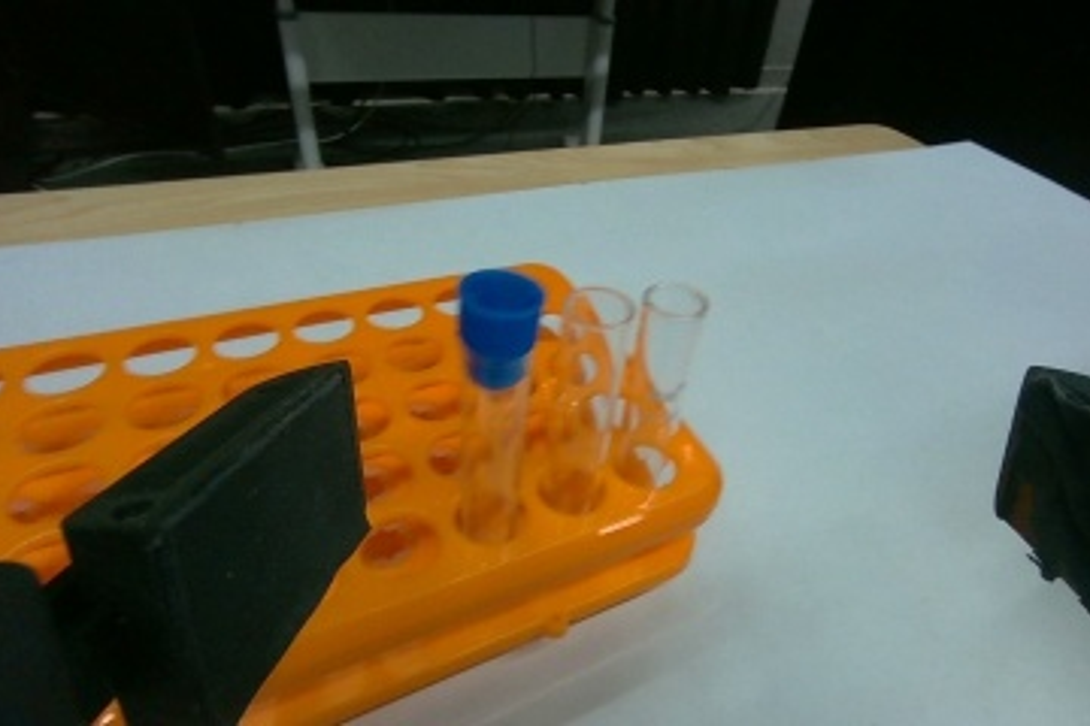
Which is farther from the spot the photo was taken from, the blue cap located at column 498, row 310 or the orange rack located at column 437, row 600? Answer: It would be the orange rack.
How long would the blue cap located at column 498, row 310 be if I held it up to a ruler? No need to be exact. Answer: Probably 22 millimeters.
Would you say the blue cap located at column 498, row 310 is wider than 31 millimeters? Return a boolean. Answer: False
